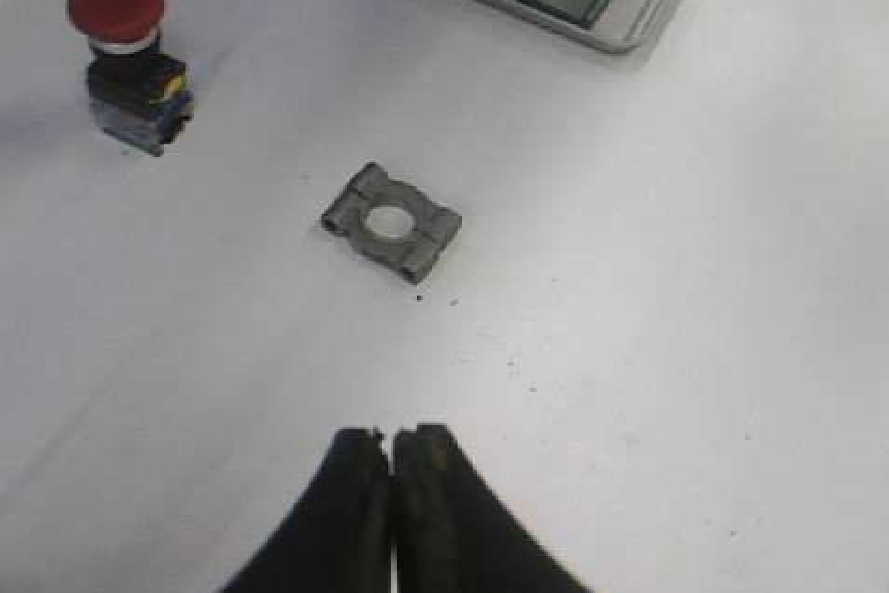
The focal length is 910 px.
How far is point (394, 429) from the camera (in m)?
0.361
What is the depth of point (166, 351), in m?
0.373
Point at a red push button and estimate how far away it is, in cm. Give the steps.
Position in the image: (116, 4)
Edges: (68, 6), (164, 6)
Apparent span = 164 - 68 = 96 px
Real span ≈ 3.7 cm
Depth = focal length * real span / apparent span = 910 * 3.7 / 96 = 35.1 cm
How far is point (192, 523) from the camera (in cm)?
33.8
